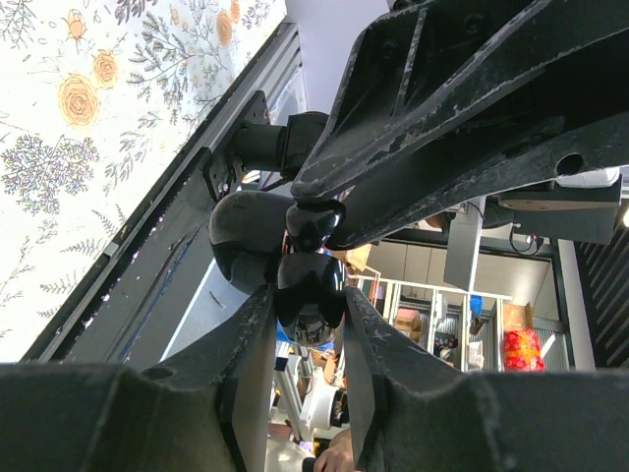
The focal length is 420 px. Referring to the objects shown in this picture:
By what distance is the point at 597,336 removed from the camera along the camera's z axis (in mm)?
4075

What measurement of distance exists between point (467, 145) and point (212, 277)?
18.36 inches

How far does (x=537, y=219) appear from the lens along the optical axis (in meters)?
1.012

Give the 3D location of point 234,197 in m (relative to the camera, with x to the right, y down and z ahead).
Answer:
(-0.025, -0.012, 0.134)

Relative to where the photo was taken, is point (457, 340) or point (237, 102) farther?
point (457, 340)

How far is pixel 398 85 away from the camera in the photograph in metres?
0.141

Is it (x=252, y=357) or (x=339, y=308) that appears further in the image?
(x=339, y=308)

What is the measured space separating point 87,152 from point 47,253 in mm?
84

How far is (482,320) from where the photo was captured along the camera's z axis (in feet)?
13.802

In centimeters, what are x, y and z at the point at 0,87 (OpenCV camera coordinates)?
(-19.6, -9.3, 26.1)

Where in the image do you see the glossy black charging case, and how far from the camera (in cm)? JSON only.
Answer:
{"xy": [309, 284], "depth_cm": 12.3}

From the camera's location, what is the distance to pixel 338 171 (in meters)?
0.114

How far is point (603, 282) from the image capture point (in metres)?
4.148

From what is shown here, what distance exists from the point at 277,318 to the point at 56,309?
0.267 m

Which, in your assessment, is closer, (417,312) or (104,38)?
(104,38)

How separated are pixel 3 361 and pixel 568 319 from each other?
15.645 feet

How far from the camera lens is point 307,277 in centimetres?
12.3

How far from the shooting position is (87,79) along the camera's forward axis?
326 mm
